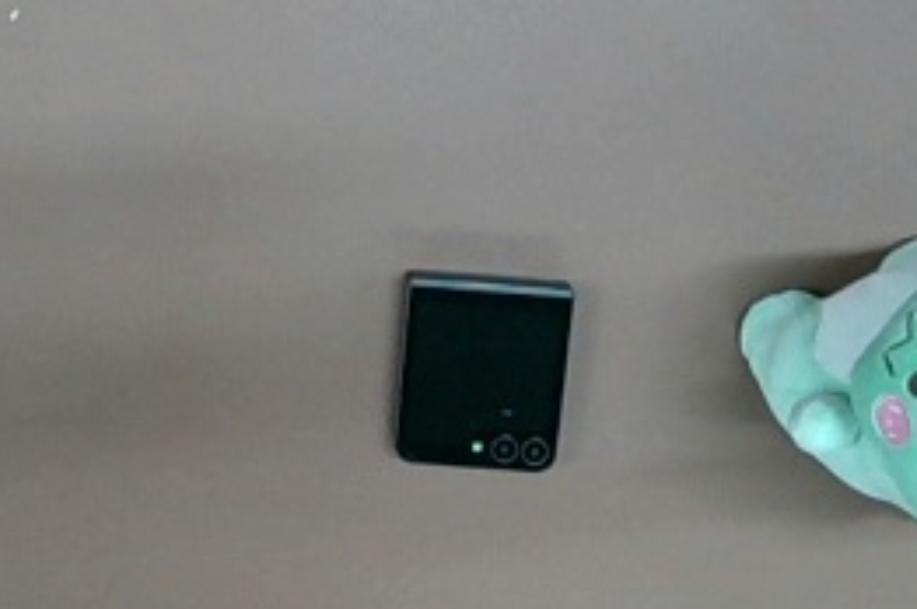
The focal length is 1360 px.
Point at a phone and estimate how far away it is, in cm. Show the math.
Location: (484, 369)
Edges: (474, 468), (489, 276)
Size in the image = √((489 − 474)² + (468 − 276)²) = 193 px
Physical size ≈ 8.6 cm
Depth = focal length × physical size ÷ size in the image = 1360 × 8.6 ÷ 193 = 60.6 cm
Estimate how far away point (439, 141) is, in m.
0.581
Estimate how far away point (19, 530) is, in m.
0.609
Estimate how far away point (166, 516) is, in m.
0.608
